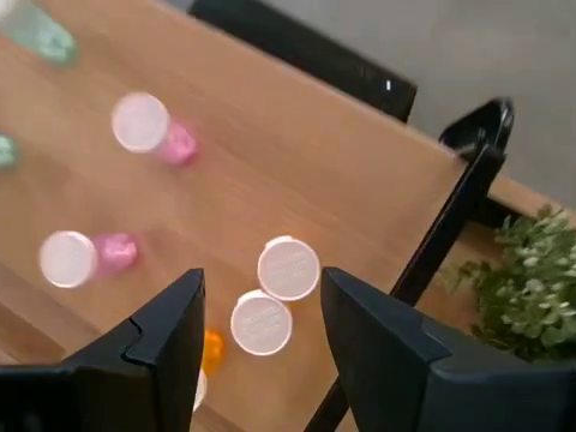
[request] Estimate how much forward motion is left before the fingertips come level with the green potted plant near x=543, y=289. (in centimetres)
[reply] 7.0 cm
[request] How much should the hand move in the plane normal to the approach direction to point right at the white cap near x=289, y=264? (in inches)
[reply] 0.5 in right and 0.8 in down
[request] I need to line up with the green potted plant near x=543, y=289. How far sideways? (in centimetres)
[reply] 14.3 cm right
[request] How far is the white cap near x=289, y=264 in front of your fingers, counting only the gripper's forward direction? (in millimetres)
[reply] 51 mm
